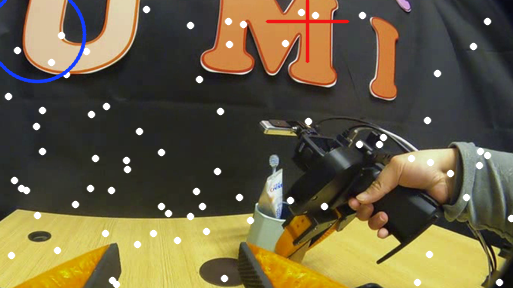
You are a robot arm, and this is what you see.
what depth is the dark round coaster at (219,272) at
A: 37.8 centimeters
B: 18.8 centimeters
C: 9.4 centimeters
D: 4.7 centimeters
A
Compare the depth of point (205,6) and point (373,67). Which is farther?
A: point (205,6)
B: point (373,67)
B
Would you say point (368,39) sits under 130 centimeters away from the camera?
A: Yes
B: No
A
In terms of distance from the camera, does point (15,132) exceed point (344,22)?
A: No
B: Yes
A
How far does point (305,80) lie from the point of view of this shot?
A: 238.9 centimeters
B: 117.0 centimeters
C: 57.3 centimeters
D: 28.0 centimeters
C
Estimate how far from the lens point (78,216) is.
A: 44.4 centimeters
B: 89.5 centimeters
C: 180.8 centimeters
A
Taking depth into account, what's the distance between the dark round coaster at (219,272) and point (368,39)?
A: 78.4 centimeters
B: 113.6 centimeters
A
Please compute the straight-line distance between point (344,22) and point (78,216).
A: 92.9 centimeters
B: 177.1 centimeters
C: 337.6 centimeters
A
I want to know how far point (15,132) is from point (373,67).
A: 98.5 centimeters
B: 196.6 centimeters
A
